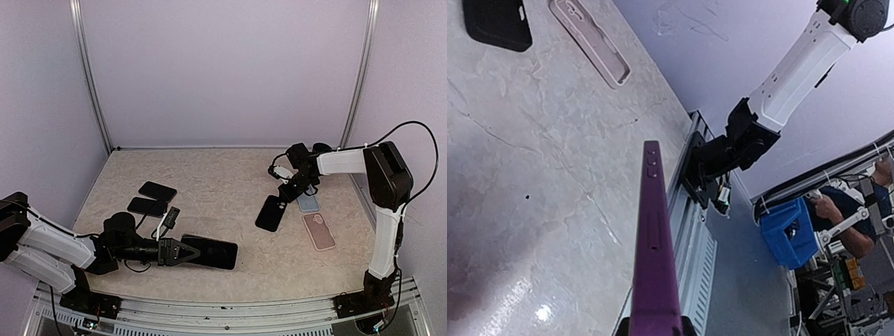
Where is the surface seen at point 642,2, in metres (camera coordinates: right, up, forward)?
(-0.059, 0.365, 0.663)

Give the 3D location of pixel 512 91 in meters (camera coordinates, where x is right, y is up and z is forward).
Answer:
(-0.136, 0.066, 0.255)

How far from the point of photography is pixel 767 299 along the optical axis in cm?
61.5

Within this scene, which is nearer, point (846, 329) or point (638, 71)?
point (638, 71)

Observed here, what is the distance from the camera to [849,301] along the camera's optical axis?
10.767 feet

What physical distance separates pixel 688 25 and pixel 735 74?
0.148 metres

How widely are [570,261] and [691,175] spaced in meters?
0.303

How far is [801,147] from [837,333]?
322.4 cm

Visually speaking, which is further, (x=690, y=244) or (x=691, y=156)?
(x=691, y=156)

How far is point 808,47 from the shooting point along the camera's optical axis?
42.7cm

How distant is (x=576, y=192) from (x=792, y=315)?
70.8 centimetres

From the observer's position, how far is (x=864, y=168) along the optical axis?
719 mm

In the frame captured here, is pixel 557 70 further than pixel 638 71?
No

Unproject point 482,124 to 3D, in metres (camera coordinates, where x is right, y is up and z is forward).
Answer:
(-0.138, 0.032, 0.213)

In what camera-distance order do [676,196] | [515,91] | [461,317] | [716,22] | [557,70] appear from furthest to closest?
1. [716,22]
2. [676,196]
3. [557,70]
4. [515,91]
5. [461,317]

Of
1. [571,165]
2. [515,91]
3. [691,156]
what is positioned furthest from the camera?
[691,156]

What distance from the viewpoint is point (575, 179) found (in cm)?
28.5

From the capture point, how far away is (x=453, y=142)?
0.605ft

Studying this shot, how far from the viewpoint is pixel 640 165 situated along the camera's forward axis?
15.82 inches

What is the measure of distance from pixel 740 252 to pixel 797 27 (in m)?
0.479

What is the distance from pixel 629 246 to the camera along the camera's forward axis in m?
0.312

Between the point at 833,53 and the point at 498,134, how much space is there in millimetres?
438

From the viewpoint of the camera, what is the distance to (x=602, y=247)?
0.905 feet
